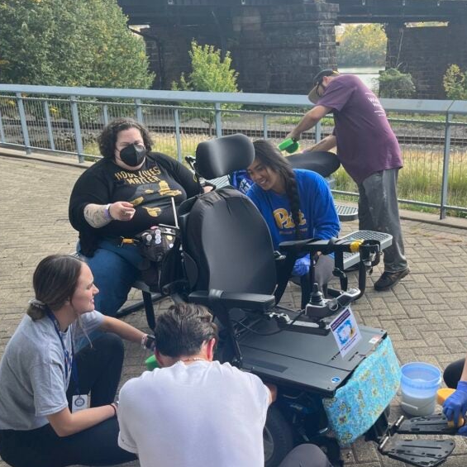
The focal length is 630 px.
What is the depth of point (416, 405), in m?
3.490
